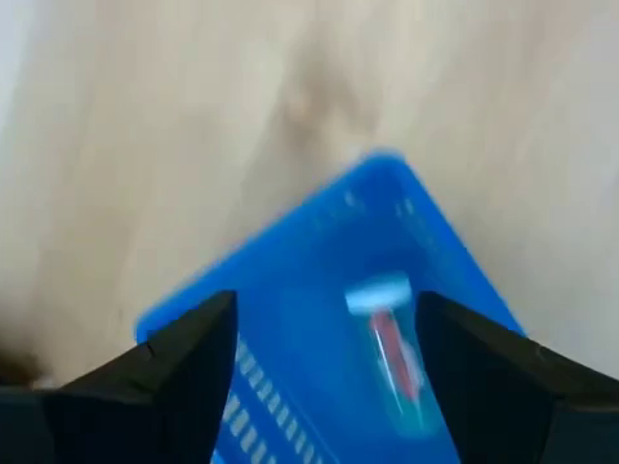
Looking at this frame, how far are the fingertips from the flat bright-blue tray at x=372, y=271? 10.1 centimetres
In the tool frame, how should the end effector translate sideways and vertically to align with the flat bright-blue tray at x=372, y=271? right 3.2 centimetres and down 3.0 centimetres
